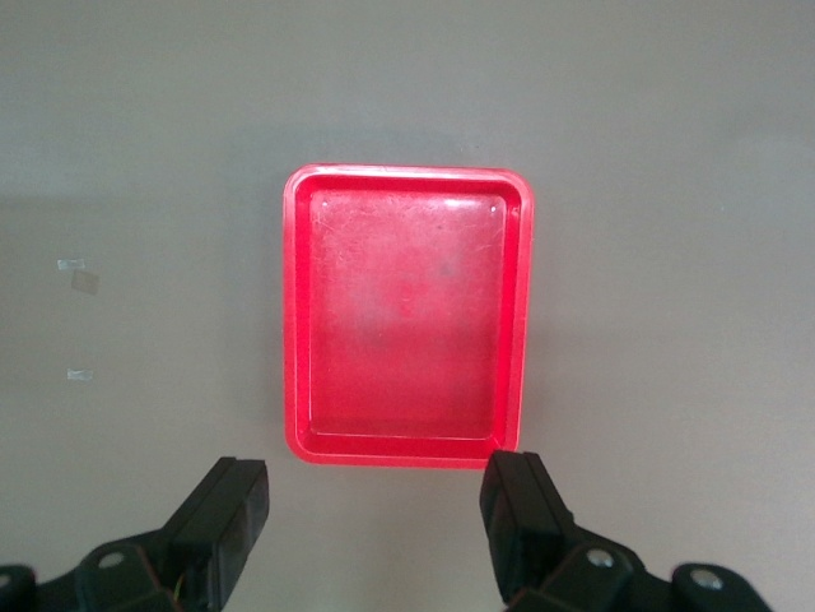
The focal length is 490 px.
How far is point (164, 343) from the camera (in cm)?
57.5
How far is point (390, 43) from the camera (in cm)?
52.1
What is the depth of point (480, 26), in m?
0.517
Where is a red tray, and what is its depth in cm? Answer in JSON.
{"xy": [405, 260], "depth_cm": 55.5}
